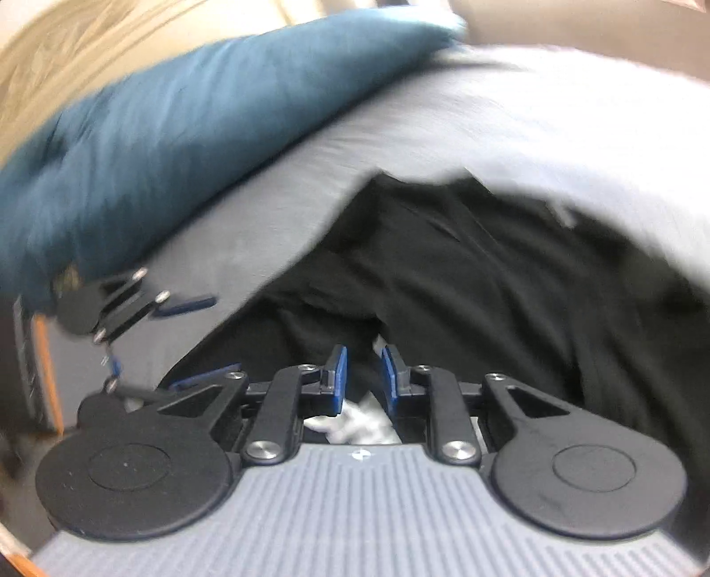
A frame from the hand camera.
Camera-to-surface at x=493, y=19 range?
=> 96.5 cm
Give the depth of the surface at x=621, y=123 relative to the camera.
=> 29.1 cm
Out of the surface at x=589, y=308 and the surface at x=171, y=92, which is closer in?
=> the surface at x=589, y=308
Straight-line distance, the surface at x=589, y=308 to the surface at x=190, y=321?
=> 40.4 cm
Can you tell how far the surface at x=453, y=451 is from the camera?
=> 5.9 cm
